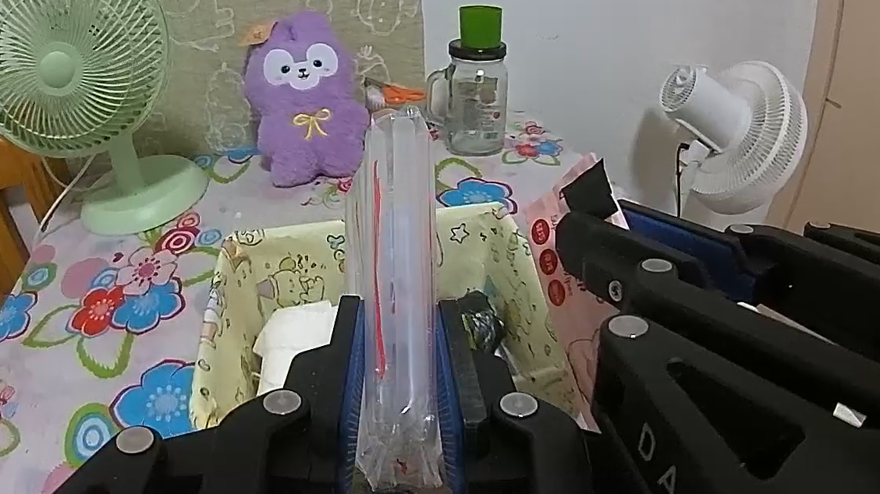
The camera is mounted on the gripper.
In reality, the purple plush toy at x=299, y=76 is 12.2 cm wide.
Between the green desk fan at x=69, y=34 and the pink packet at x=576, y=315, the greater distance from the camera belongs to the green desk fan.
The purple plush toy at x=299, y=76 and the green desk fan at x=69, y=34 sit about 27.2 cm from each other.
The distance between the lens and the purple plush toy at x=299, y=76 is 54.5 cm.
